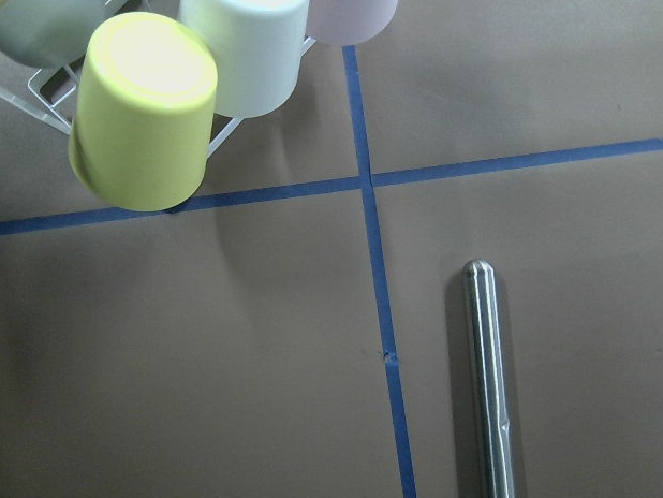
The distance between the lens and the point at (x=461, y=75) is 38.6 centimetres.
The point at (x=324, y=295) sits 37.4 centimetres from the camera.
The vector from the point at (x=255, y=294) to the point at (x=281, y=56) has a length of 17.9 centimetres.
